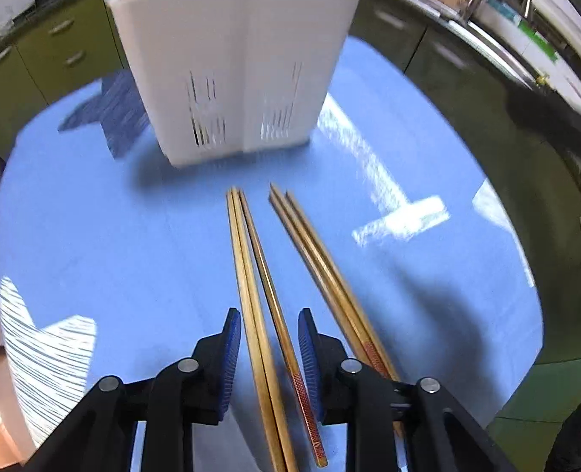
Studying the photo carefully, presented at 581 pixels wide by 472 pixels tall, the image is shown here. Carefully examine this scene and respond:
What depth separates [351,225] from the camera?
0.215m

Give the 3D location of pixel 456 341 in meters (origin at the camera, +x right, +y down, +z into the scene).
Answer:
(0.155, 0.093, 0.191)

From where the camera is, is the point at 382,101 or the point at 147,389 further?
the point at 382,101

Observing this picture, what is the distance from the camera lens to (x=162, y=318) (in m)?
0.164

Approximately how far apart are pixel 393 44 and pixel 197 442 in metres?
0.886

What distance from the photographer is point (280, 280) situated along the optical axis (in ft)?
0.618

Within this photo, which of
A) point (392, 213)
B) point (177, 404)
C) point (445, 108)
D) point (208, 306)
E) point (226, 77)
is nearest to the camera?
point (177, 404)

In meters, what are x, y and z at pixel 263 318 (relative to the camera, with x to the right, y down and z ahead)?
(-0.018, 0.057, 0.174)

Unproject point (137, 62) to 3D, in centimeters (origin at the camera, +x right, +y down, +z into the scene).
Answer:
(-8.3, -10.2, 10.6)

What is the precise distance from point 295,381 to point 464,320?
168mm

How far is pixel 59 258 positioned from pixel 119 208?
7.5 cm

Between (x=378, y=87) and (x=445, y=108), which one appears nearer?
(x=378, y=87)

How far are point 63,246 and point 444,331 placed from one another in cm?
34.8

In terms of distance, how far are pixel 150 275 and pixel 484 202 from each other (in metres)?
0.367

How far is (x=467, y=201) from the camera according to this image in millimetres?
256

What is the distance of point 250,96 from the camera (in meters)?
0.165

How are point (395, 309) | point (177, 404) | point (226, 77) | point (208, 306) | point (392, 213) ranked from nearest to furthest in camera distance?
1. point (177, 404)
2. point (226, 77)
3. point (208, 306)
4. point (395, 309)
5. point (392, 213)

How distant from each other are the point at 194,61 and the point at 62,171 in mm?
202

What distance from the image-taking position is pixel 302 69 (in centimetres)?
15.3

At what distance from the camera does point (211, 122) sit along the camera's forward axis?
0.579 ft

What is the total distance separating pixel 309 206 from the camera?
21.6 centimetres

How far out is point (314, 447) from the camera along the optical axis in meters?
0.143

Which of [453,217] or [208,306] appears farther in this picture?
[453,217]
